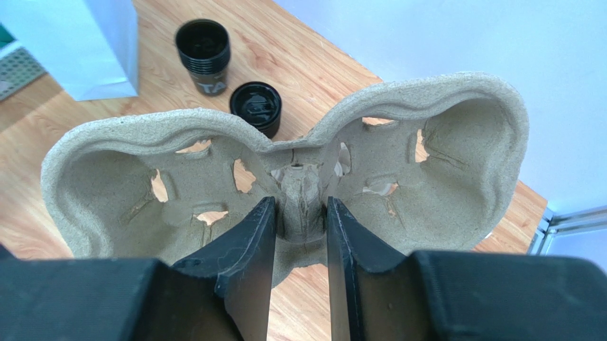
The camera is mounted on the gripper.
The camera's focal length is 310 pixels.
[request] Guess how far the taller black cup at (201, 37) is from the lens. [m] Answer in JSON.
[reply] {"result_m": 0.537}
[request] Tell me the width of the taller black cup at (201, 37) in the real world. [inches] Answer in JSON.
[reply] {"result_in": 3.1}
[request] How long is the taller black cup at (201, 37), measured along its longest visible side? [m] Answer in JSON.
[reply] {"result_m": 0.134}
